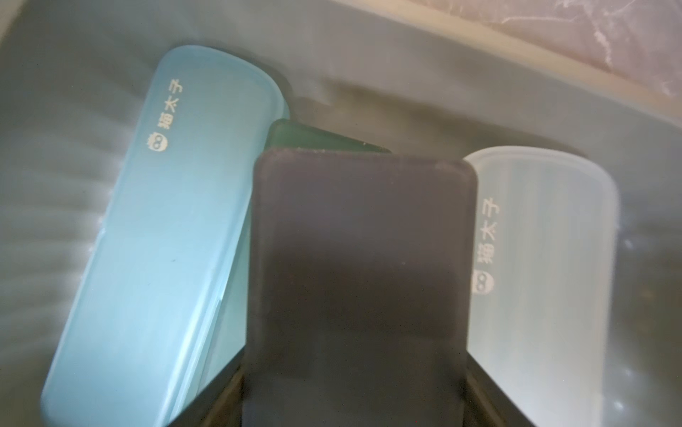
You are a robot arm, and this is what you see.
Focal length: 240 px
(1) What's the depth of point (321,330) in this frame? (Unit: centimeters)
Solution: 7.5 cm, roughly.
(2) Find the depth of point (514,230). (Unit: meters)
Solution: I'd estimate 0.124 m.
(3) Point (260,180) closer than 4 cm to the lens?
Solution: nope
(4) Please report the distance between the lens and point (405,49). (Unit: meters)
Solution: Around 0.097 m.
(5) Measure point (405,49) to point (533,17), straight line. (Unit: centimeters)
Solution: That's roughly 12.8 cm.
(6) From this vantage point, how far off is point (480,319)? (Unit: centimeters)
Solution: Maybe 12.3 cm.
